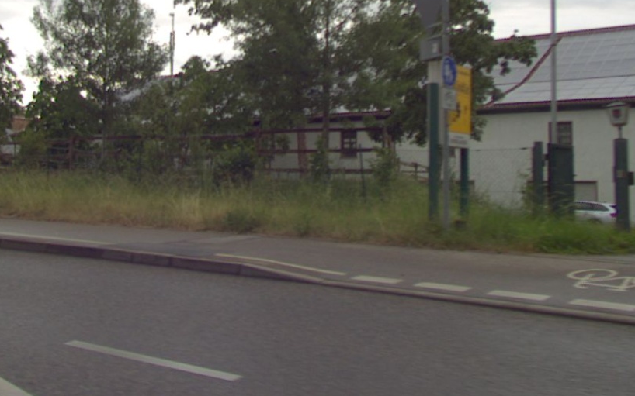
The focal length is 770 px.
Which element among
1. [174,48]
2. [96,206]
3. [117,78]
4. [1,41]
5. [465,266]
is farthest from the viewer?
[1,41]

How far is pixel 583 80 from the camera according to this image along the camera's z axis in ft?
172

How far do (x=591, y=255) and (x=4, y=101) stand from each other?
2185 inches

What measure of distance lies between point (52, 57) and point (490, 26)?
641 inches

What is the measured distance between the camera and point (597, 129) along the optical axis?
45904 mm

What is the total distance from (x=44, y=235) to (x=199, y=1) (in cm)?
4093

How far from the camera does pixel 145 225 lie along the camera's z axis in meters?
13.5

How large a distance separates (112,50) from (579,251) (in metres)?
13.7

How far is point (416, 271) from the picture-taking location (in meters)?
8.88

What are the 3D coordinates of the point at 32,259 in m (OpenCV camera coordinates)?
(-3.71, 0.80, 9.77)

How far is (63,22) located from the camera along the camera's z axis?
22.4m

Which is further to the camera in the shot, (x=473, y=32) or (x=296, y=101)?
(x=473, y=32)

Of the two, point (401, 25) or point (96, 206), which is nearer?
point (96, 206)

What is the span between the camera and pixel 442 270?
8.83 meters

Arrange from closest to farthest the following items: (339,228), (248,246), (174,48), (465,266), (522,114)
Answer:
(465,266)
(248,246)
(339,228)
(174,48)
(522,114)

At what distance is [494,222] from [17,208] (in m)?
9.60

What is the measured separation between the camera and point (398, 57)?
18.4 metres

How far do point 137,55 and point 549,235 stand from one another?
13.8 m

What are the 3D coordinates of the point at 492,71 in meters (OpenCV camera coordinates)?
(7.16, -5.21, 34.06)

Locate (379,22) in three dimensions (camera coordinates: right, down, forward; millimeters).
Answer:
(1421, -4059, 18623)

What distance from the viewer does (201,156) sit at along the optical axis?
19.4m

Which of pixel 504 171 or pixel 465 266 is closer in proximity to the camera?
pixel 465 266

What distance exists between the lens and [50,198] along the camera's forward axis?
1620 cm
